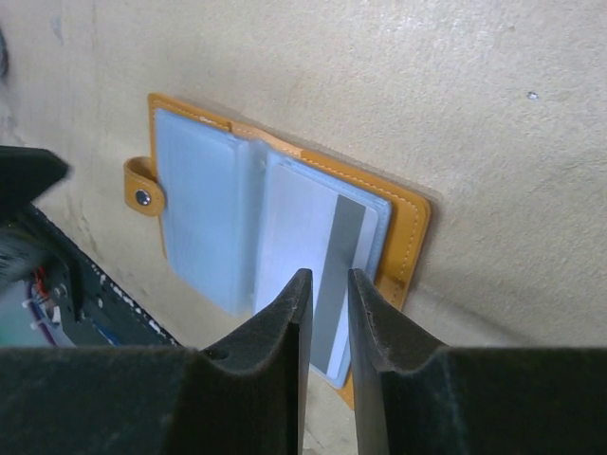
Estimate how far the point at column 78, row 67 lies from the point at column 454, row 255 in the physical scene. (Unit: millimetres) about 267 mm
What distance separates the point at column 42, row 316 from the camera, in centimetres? about 48.0 cm
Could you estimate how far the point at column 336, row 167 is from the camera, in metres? about 0.159 m
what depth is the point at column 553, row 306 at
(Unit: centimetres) about 12.2 cm
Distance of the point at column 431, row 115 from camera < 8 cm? no
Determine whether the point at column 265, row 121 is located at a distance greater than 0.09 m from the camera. yes
